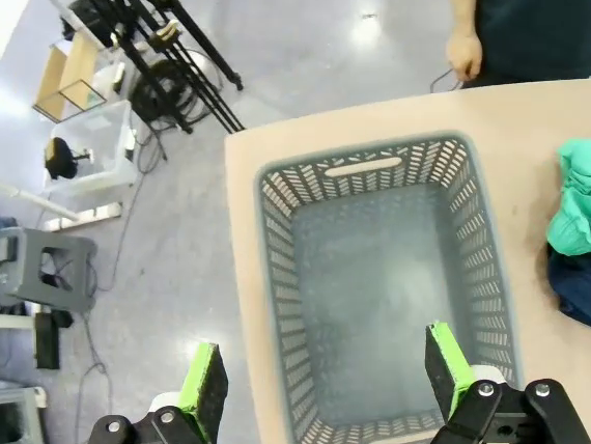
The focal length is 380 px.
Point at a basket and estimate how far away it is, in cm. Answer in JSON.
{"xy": [381, 251], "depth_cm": 45.7}
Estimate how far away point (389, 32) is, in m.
1.536
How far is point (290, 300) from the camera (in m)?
0.404
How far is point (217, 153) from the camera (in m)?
1.500
